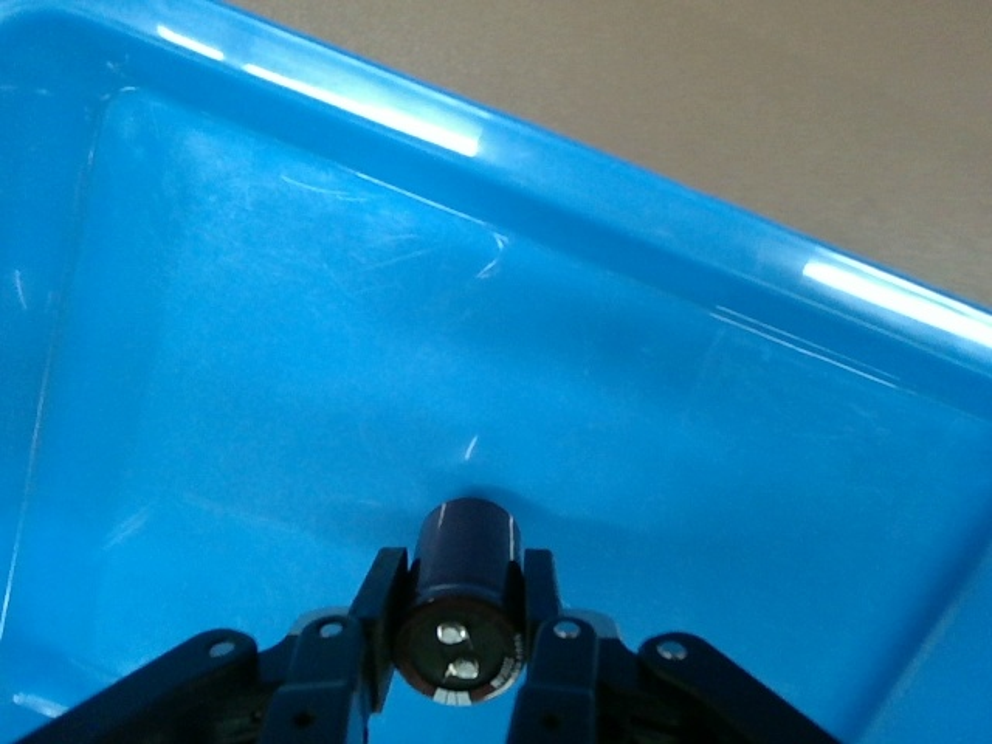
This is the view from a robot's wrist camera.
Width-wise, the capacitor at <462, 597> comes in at 1.1in.
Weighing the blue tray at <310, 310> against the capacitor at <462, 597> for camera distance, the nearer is the capacitor.
